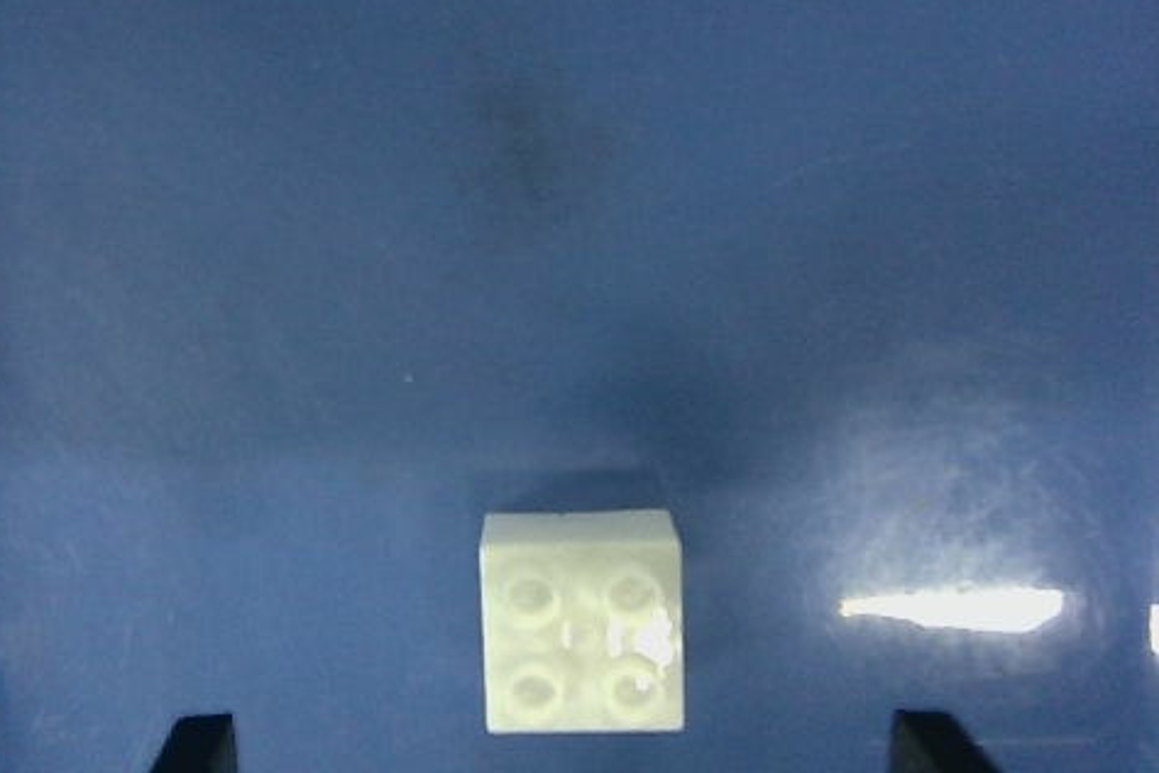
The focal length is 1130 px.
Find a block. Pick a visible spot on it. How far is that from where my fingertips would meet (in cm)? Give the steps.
Where the fingertips would meet: pixel (568, 733), depth ≈ 16.0 cm
Block: pixel (580, 590), depth ≈ 18.5 cm
Ahead = object depth − fingertip depth = 18.5 − 16.0 = 2.5 cm
Right of the fingertips ≈ 0.4 cm
Down from the fingertips ≈ -1.4 cm
Straight-line distance = √(ahead² + right² + down²) = √(2.5² + 0.4² + (-1.4)²) = 2.9 cm
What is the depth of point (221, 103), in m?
0.20
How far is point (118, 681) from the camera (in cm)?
21.3
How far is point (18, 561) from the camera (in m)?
0.21
